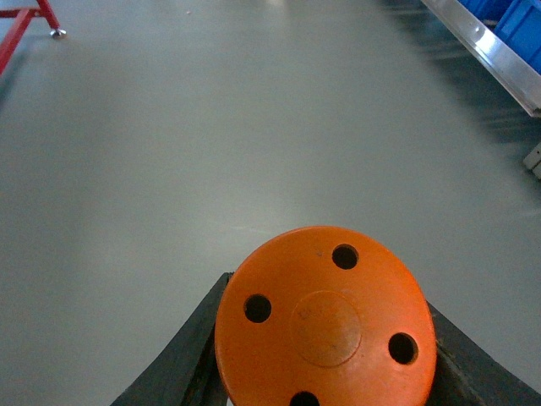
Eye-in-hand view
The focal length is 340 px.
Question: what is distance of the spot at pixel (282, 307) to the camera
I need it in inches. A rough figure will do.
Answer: about 3 in

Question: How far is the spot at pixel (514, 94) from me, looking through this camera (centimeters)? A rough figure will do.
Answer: about 123 cm

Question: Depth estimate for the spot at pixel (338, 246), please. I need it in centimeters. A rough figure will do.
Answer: about 7 cm

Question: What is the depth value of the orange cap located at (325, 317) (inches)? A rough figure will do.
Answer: about 3 in

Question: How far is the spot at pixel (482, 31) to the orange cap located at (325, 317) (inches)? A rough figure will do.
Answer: about 66 in

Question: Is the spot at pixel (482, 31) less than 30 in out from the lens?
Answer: no

